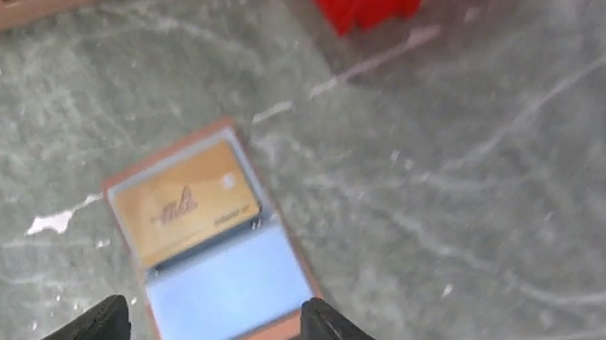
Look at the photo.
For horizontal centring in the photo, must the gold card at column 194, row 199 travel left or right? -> Right.
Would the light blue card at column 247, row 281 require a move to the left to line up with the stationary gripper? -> Yes.
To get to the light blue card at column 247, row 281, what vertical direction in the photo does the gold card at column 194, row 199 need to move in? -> Down.
